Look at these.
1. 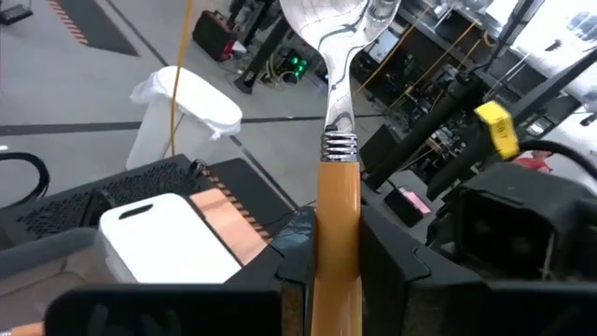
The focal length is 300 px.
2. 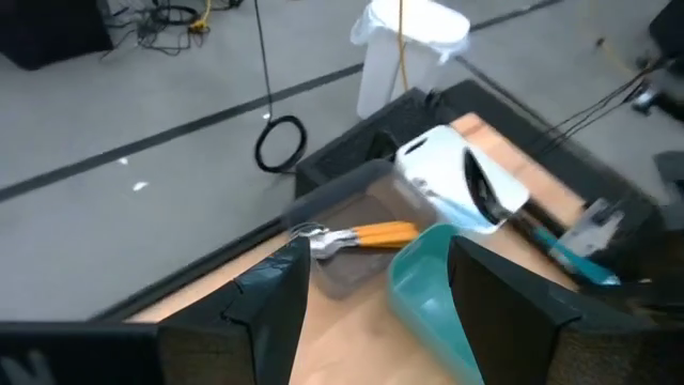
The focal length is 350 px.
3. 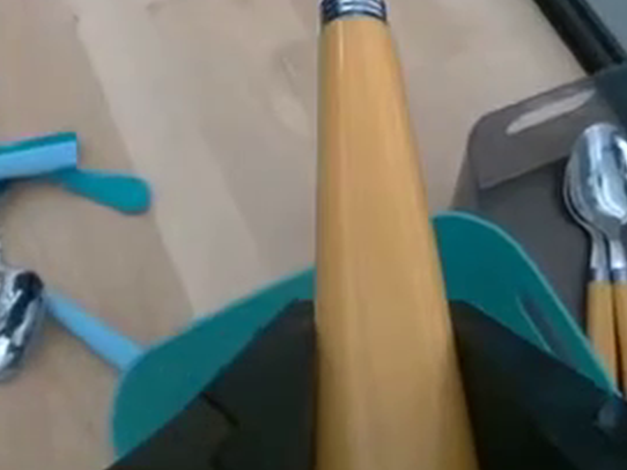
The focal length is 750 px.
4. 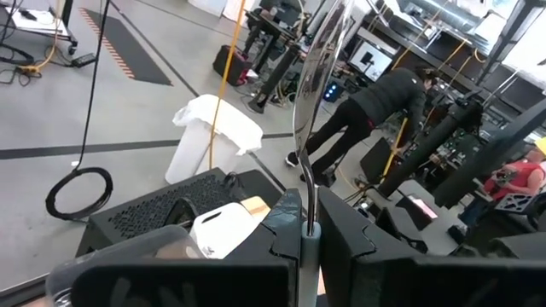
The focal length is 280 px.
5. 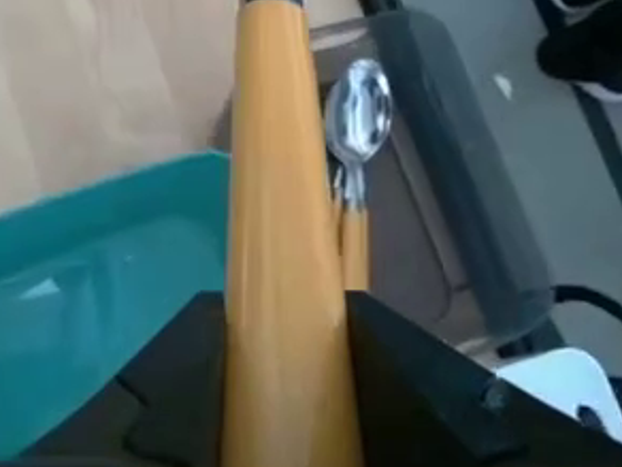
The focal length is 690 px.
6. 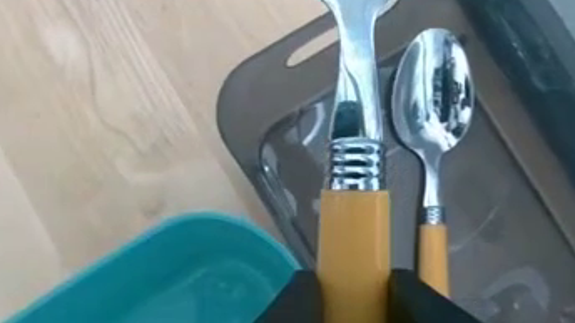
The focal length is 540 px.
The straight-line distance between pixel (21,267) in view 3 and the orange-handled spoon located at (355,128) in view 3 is 0.3 m.
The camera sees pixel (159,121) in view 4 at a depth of 2.3 m.
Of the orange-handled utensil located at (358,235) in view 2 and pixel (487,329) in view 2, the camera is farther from the orange-handled utensil located at (358,235) in view 2.
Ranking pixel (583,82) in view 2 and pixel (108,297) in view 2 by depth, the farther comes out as pixel (583,82) in view 2.
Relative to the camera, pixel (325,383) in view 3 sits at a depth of 0.1 m.
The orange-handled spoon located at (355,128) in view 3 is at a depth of 0.1 m.
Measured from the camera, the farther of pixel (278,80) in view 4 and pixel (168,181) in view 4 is pixel (278,80) in view 4.
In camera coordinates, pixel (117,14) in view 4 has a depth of 3.7 m.
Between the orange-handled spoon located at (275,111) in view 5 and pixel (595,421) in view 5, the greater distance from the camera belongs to pixel (595,421) in view 5.
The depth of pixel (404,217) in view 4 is 0.2 m.
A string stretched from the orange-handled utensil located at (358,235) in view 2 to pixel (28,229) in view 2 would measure 1.5 m.
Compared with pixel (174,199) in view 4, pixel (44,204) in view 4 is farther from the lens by 0.3 m.
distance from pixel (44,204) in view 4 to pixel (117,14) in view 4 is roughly 3.3 m
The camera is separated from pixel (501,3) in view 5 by 1.8 m.
